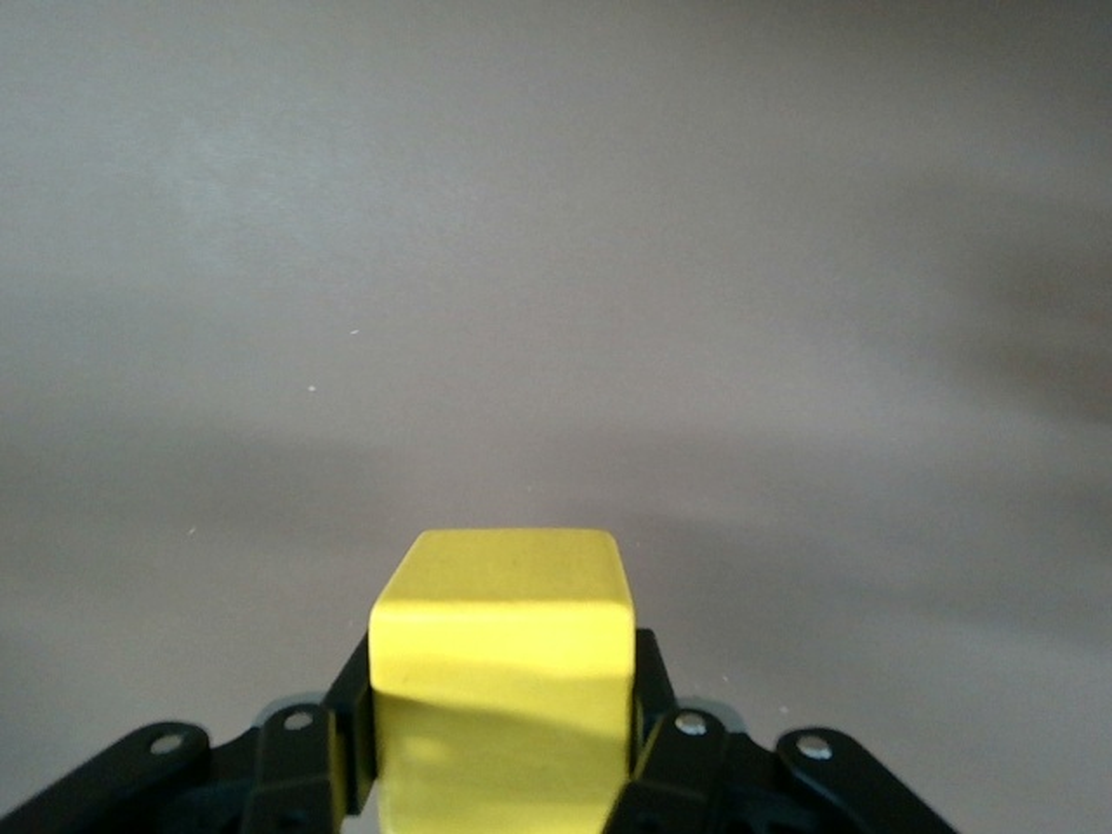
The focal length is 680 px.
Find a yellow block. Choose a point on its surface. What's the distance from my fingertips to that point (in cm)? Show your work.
Where the fingertips would meet: at (516, 664), depth ≈ 16.4 cm
Yellow block: at (499, 626), depth ≈ 13.0 cm
Ahead = object depth - fingertip depth = 13.0 - 16.4 = -3.4 cm
Right of the fingertips ≈ -0.1 cm
Down from the fingertips ≈ -2.0 cm
Distance = √(ahead² + right² + down²) = √((-3.4)² + (-0.1)² + (-2.0)²) = 3.9 cm
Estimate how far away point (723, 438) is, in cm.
33.0
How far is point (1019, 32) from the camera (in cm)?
30.4
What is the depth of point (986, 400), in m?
0.330
